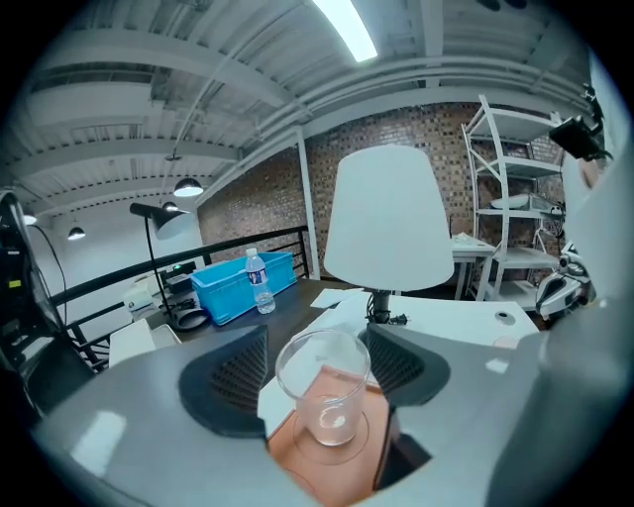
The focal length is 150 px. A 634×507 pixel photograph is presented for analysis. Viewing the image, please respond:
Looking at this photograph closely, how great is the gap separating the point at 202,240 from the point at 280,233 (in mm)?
5062

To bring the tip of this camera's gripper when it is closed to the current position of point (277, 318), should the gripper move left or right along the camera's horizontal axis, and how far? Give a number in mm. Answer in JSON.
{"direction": "left", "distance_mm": 136}

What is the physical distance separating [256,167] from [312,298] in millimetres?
3272

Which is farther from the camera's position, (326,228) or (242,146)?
(242,146)

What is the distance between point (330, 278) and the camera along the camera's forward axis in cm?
250.0

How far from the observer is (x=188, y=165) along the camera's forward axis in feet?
9.061

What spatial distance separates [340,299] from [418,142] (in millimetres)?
2083

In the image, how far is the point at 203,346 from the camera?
0.163ft

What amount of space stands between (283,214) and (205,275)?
7.165 feet

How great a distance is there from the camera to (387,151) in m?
0.151

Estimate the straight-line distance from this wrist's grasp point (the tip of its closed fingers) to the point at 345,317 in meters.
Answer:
0.338

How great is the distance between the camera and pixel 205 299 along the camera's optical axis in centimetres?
42.9

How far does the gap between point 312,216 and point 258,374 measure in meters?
2.289

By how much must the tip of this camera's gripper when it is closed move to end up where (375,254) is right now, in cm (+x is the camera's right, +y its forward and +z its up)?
(6.0, 5.6, 5.1)

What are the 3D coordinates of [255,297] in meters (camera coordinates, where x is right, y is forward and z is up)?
(-0.213, 0.481, -0.154)

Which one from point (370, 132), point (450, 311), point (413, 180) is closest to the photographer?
point (413, 180)

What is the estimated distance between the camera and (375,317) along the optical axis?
0.272 meters

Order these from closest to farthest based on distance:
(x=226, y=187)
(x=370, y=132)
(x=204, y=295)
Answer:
1. (x=204, y=295)
2. (x=370, y=132)
3. (x=226, y=187)

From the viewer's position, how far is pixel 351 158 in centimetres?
17.9

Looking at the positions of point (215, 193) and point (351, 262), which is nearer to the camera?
point (351, 262)

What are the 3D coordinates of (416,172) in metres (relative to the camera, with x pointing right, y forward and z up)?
(0.121, 0.150, 0.098)

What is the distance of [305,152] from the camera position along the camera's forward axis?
2119mm

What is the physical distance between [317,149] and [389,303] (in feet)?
7.855

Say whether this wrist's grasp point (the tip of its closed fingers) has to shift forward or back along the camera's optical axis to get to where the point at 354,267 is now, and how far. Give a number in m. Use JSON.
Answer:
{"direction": "forward", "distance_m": 0.071}

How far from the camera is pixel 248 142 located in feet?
8.969

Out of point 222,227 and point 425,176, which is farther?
point 222,227

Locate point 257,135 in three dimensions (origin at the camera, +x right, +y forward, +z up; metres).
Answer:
(-1.133, 2.279, 2.232)
